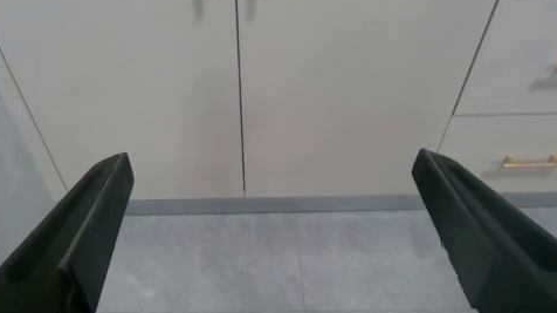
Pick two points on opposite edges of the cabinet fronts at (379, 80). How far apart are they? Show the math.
Real size: about 41.6 cm
Edges: (242, 80), (463, 80)
Size in the image = 463 - 242 = 221 px
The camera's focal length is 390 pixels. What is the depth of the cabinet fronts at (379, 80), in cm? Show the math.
Distance = focal length * real size / size in the image = 390 * 41.6 / 221 = 73.4 cm
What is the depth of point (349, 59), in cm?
68.4
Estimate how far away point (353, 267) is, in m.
0.926
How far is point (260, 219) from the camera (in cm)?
102.4
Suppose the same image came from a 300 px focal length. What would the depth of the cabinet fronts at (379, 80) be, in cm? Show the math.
Distance = focal length * real size / size in the image = 300 * 41.6 / 221 = 56.5 cm
